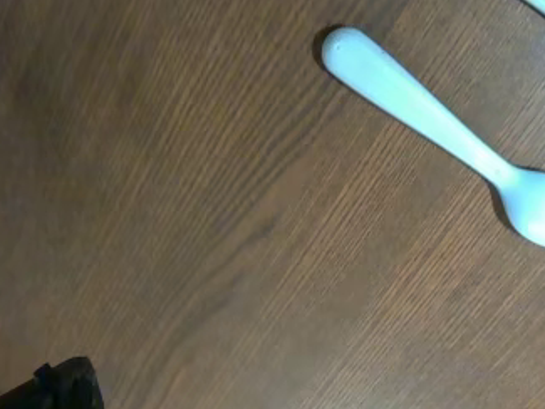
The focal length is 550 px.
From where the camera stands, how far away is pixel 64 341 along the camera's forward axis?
12.73 inches

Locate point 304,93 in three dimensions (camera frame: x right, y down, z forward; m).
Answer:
(0.015, -0.051, 0.249)

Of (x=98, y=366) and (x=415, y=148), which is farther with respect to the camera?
(x=98, y=366)

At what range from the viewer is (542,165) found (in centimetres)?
24.2

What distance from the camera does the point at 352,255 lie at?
0.28 metres

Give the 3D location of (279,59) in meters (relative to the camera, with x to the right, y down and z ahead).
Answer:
(0.004, -0.065, 0.246)

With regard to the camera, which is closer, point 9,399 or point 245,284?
point 9,399

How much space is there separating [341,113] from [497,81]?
2.86 inches

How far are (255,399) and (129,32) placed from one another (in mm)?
207

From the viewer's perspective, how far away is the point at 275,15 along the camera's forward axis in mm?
239

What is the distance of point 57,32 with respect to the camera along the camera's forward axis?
259 millimetres

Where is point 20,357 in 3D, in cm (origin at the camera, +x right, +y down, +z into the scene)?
(-13.8, 8.6, 33.2)

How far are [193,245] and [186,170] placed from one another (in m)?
0.04

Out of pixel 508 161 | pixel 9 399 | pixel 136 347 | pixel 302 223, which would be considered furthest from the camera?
pixel 136 347

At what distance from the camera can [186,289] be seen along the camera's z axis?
29.8 centimetres

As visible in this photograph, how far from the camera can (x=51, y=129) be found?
0.28m

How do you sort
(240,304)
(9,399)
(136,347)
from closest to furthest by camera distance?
(9,399)
(240,304)
(136,347)

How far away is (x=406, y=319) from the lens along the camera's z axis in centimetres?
28.5

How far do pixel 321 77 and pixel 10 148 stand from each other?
0.15m

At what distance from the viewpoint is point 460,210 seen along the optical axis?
25.7 cm

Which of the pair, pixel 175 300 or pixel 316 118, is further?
pixel 175 300

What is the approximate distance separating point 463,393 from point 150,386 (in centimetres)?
17.8

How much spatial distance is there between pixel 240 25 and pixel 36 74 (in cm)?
9.8
